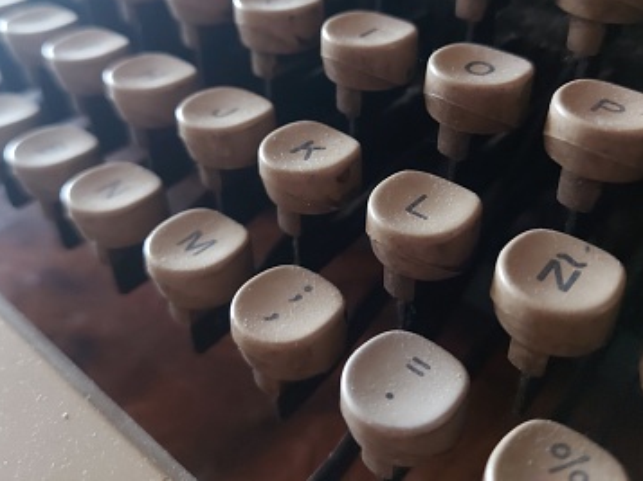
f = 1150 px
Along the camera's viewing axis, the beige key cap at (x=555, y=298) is 12 centimeters out.
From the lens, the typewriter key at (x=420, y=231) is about 13 centimeters away.
